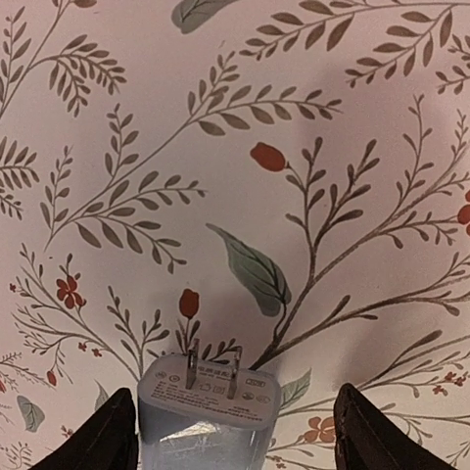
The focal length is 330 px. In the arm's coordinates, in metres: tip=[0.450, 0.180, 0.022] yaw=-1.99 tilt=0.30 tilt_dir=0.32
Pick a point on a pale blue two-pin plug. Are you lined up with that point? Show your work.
Pale blue two-pin plug: pixel (205, 411)
Where the gripper would land: (234, 405)
Gap right in the picture ~ -0.006 m
Gap up in the picture ~ 0.006 m
Picture right, in the arm's axes = (cos(yaw), sin(yaw)) = (cos(-1.99), sin(-1.99)) = (-0.407, -0.913)
Picture up, in the arm's axes = (-sin(yaw), cos(yaw)) = (0.913, -0.407)
Move = gap right * picture right + gap up * picture up = -0.006 * (-0.407, -0.913) + 0.006 * (0.913, -0.407) = (0.008, 0.003) m
New position = tip + move = (0.450, 0.180) + (0.008, 0.003) = (0.458, 0.183) m
Distance to move = sqrt(0.008**2 + 0.003**2) = 0.009 m
Lined up (within 0.02 m)? 0.009 < 0.02, so yes
